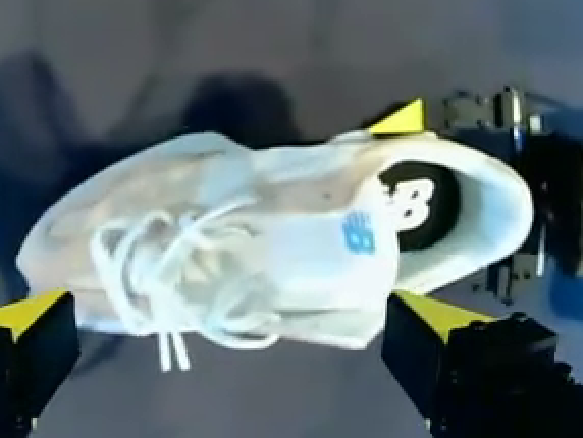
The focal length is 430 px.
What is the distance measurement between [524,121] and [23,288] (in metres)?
0.351

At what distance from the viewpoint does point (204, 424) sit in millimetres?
316

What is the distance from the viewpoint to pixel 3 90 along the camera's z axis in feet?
0.757

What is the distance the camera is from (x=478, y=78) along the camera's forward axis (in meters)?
0.303

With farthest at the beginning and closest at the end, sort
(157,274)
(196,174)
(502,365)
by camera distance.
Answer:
(196,174) > (157,274) > (502,365)

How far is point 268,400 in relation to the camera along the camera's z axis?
1.055 ft

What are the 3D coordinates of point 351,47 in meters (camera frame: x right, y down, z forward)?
(0.043, -0.115, 0.276)

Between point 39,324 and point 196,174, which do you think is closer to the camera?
point 39,324

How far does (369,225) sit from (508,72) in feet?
0.696

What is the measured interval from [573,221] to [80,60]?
1.005 feet

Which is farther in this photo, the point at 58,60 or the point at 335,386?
the point at 335,386

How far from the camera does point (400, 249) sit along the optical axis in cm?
26.7

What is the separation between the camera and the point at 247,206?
186 millimetres

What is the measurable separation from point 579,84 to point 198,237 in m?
0.372

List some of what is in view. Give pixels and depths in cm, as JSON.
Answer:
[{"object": "shoe", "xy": [257, 239], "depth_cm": 20.7}]

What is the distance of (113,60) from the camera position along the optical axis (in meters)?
0.244

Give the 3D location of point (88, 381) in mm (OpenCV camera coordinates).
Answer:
(-147, 132, 288)

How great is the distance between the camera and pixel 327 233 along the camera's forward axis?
0.678 ft
